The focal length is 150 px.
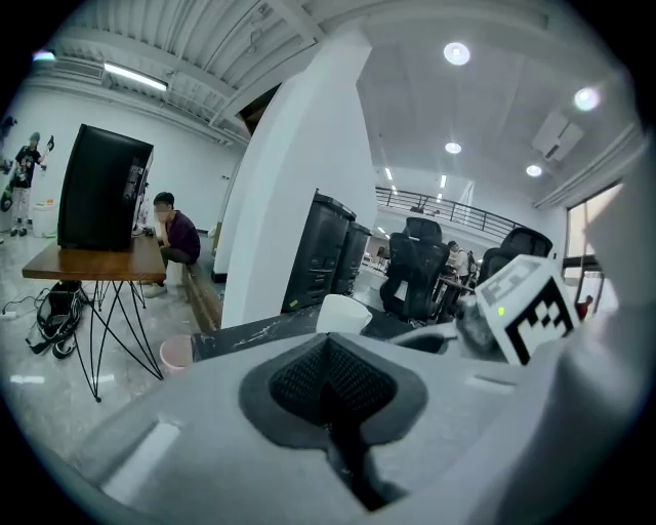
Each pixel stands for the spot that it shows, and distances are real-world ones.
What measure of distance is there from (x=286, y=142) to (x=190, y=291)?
1.55m

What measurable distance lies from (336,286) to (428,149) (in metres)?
5.66

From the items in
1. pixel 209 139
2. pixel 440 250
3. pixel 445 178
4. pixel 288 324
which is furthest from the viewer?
pixel 445 178

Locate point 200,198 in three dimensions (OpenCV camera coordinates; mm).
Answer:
(-2755, -1333, 2668)

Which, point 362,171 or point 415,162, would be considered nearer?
point 362,171

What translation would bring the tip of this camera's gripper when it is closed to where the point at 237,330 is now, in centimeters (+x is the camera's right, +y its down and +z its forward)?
(-14.8, 5.6, 9.8)

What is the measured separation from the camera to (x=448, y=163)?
409.1 cm

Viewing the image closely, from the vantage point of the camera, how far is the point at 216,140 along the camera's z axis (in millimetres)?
2427

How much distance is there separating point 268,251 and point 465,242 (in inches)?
241.00

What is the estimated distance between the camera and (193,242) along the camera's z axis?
4.522 feet

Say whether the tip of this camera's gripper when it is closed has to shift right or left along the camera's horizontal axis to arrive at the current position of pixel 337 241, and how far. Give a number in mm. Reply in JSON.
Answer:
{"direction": "right", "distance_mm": 78}

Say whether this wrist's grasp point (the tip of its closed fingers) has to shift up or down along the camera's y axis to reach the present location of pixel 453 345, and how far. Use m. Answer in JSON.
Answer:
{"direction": "down", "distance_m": 0.027}

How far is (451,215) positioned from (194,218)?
7630 mm

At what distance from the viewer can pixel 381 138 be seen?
14.808 feet

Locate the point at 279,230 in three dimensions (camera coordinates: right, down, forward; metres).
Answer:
(-0.208, -0.128, 0.644)

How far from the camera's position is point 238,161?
3101 mm

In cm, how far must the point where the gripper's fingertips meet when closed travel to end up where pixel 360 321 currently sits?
14.3

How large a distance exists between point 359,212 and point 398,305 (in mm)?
2267

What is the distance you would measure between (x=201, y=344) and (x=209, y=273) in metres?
1.80

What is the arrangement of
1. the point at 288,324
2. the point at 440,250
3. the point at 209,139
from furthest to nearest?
the point at 209,139 → the point at 440,250 → the point at 288,324

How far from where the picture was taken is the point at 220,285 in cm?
135.6

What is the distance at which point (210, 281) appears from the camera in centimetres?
135.1

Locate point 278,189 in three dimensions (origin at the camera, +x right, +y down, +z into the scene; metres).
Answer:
(-0.196, -0.281, 0.569)

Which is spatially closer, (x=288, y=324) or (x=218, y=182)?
(x=288, y=324)

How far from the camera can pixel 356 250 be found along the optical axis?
192.7cm

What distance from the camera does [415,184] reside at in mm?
5694
